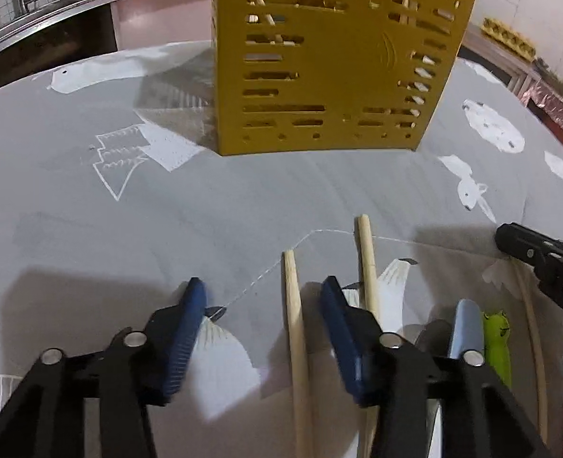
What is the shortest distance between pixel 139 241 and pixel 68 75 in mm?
227

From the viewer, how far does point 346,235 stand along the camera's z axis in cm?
15.0

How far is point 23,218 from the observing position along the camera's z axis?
0.405 feet

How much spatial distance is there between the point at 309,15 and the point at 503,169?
22.6 cm

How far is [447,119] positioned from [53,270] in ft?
1.09

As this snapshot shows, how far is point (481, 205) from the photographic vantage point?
0.18 meters

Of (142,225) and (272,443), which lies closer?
(272,443)

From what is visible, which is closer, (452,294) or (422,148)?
(452,294)

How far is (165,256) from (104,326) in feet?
0.15

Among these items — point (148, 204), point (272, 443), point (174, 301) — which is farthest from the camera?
point (148, 204)

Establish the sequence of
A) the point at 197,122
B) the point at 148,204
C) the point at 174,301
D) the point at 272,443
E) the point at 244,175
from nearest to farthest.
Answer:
1. the point at 272,443
2. the point at 174,301
3. the point at 148,204
4. the point at 244,175
5. the point at 197,122

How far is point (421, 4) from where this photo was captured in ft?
0.36

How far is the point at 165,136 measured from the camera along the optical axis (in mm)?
174

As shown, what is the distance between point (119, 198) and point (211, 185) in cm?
5.3

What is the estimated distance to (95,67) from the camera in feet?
0.70

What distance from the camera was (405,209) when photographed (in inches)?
6.56

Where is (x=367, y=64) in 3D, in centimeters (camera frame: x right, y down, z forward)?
(5.0, -9.1, 14.1)

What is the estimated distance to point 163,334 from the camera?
0.261 feet

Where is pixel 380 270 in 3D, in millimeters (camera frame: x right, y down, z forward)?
(50, 21, 141)

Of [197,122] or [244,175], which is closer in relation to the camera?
[244,175]

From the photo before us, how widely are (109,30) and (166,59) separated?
722 mm

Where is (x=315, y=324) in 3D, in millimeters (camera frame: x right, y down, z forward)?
(15, 41, 122)

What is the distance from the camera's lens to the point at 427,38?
0.426ft
